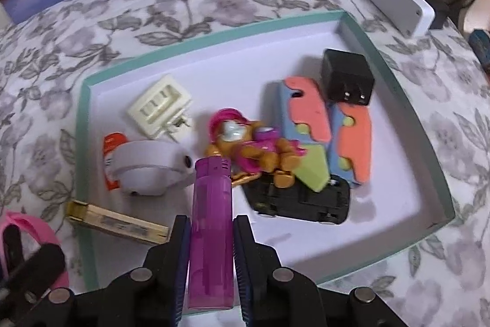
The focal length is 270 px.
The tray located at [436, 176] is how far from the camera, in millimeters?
I'd say 163 millimeters.

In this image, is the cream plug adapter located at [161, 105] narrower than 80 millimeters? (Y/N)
Y.

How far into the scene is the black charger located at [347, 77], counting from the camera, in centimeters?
I'd say 19 centimeters.

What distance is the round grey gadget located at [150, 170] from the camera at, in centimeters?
19 centimeters from the camera.

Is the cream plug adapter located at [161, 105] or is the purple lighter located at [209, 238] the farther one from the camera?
The cream plug adapter is the farther one.

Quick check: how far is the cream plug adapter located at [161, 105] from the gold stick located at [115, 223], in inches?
approx 4 inches

